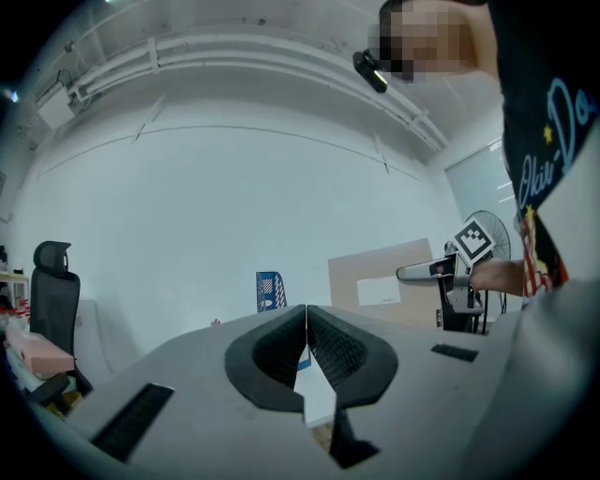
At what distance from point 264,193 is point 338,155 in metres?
0.794

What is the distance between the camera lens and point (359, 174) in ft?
3.870

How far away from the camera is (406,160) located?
5.242 feet

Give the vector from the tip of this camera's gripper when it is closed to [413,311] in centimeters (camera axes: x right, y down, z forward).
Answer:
(21.3, 8.9, 10.6)

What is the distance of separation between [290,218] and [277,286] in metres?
0.451

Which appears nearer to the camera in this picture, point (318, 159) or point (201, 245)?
point (201, 245)

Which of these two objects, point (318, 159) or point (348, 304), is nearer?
point (348, 304)

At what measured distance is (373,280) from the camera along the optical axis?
29.5 centimetres

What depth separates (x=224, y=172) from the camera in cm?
80.4

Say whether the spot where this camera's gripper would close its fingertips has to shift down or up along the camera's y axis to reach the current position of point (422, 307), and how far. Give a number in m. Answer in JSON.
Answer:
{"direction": "down", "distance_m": 0.080}

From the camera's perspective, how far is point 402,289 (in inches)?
9.43

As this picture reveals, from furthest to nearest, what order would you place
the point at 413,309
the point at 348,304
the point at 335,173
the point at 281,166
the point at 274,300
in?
the point at 335,173
the point at 281,166
the point at 274,300
the point at 348,304
the point at 413,309

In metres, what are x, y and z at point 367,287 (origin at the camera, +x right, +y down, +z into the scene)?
(0.155, 0.112, 0.301)

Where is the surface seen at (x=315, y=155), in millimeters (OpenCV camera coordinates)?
(119, -693, 1062)

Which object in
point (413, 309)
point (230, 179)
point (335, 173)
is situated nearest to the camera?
point (413, 309)

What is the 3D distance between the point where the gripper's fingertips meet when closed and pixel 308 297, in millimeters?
784

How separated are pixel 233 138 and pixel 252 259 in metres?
0.901

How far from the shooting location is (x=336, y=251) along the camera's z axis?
0.951 meters

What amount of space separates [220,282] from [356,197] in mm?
1151

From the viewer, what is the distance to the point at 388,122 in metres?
1.535

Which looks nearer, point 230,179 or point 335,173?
point 230,179

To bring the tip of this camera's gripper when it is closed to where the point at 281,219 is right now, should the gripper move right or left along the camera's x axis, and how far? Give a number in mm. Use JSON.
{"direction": "left", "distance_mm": 129}

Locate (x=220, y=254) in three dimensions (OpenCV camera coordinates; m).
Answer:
(-0.443, 0.086, 0.718)

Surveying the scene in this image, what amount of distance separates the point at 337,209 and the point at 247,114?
1.123 meters

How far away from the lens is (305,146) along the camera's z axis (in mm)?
1047

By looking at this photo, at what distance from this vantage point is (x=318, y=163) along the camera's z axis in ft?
3.447

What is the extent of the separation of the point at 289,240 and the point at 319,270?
0.888ft
